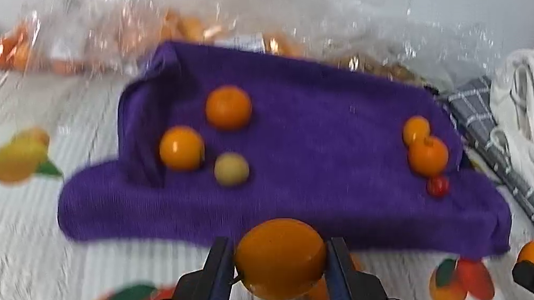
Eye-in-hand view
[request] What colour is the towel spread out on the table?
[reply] Deep purple
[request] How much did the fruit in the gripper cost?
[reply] The photo can't tell me what that fruit cost.
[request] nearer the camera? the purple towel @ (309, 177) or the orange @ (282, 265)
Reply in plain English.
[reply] When the purple towel @ (309, 177) and the orange @ (282, 265) are compared by distance to the camera, the closer is the orange.
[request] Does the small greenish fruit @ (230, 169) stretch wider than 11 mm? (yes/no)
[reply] yes
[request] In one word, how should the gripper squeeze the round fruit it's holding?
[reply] Gently
